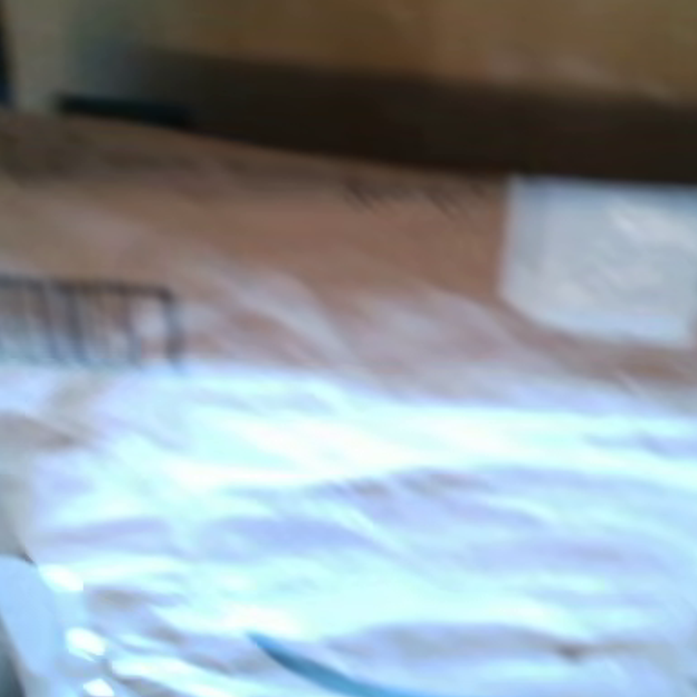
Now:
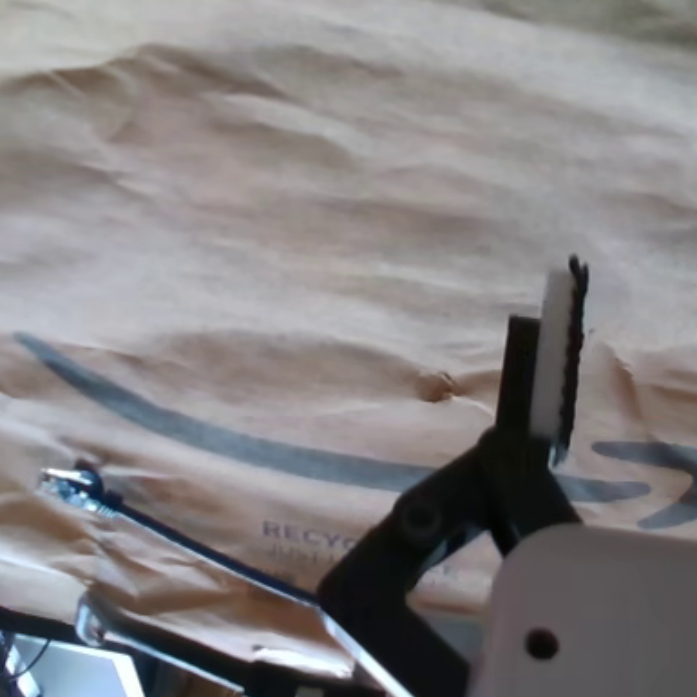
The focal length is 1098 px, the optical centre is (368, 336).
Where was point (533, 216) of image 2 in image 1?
[659, 544]
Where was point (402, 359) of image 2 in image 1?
[552, 634]
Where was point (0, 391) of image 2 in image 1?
[222, 675]
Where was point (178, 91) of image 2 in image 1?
[425, 487]
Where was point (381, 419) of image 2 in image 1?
[528, 675]
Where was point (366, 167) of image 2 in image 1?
[546, 522]
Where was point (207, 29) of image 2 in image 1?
[455, 457]
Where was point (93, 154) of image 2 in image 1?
[352, 522]
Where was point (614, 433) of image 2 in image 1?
out of view
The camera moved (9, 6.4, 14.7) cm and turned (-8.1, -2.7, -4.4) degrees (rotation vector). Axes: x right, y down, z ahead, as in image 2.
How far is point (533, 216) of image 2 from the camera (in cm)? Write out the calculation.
Match in image 1: (659, 544)
Lens distortion: small
Corrected for the turn = (659, 544) rotated by (8.1, 2.7, 4.4) degrees = (698, 412)
Disparity in y = 412 - 216 = 196 px
Pixels from centre = 412 - 336 = 76 px
Depth = (focal length * move down - pixels from centre * move ahead) / disparity = (1098 * 6.4 - 76 * 14.7) / 196 = (7027.2 - 1117.2) / 196 = 5910 / 196 = 30.2 cm
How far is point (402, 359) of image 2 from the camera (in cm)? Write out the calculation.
Match in image 1: (552, 634)
Lens distortion: small
Corrected for the turn = (552, 634) rotated by (8.1, 2.7, 4.4) degrees = (582, 489)
Disparity in x = 582 - 402 = 180 px
Pixels from centre = 582 - 368 = 214 px
Depth = (focal length * move right - pixels from centre * move ahead) / disparity = (1098 * 9 - 214 * 14.7) / 180 = (9882 - 3145.8) / 180 = 6736.2 / 180 = 37.4 cm
